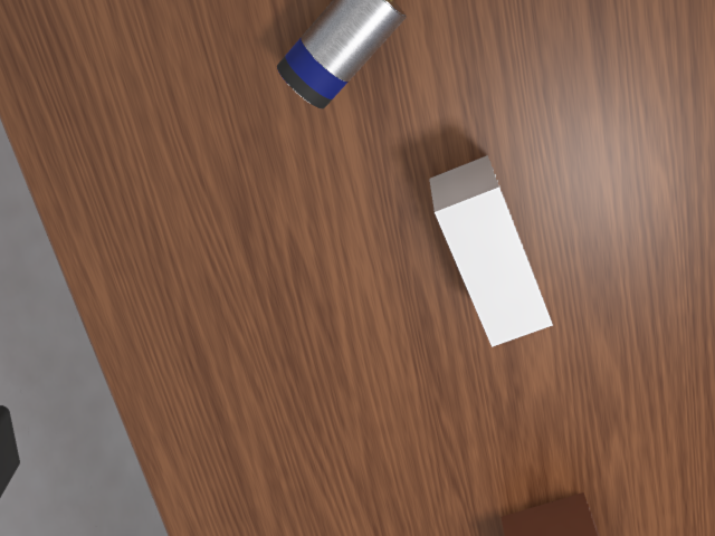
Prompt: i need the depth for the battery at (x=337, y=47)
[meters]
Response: 0.34 m.

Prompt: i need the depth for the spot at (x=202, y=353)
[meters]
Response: 0.44 m.

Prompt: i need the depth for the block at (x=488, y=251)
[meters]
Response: 0.36 m.

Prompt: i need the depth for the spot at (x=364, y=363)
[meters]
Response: 0.44 m.

